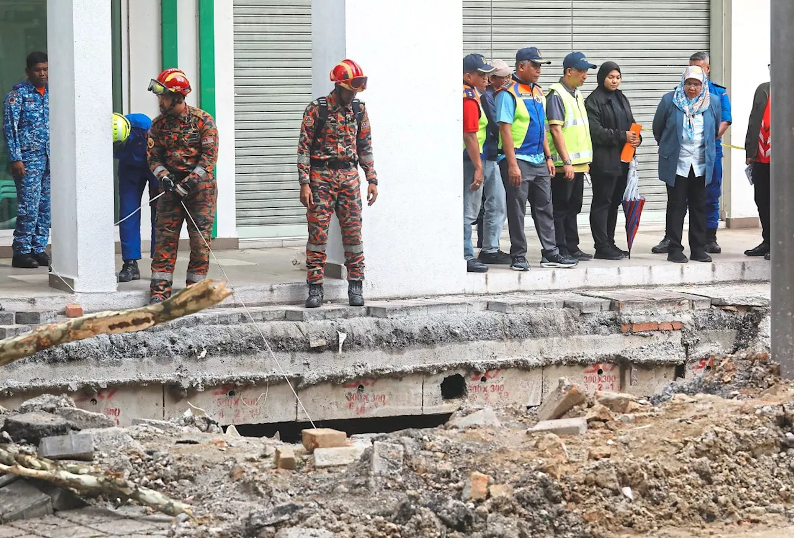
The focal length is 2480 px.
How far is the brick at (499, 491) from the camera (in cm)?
1089.8
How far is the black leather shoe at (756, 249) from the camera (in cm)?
2359.4
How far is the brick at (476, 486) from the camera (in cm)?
1089.8
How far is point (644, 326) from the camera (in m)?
19.703
